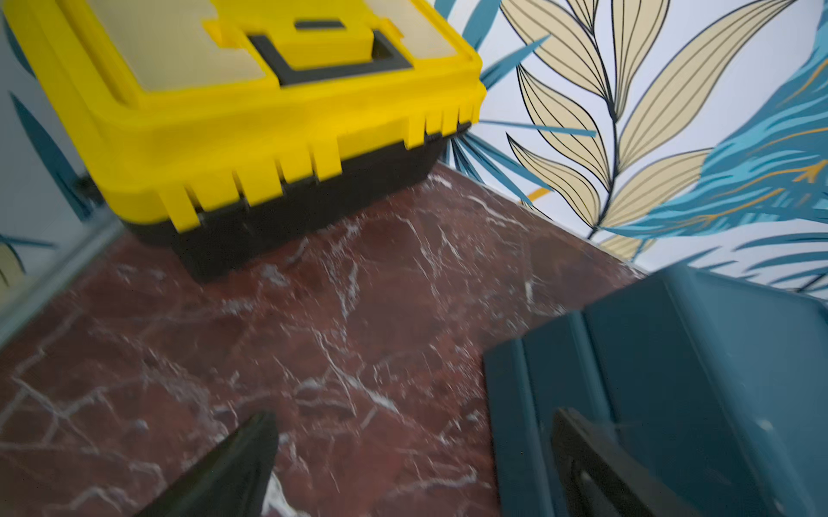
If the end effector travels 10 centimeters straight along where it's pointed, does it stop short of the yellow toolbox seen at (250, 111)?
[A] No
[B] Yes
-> B
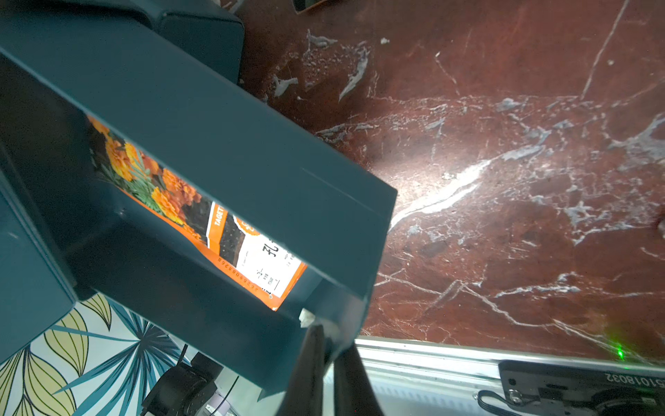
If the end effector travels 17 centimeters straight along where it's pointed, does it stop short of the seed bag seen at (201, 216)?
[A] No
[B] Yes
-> A
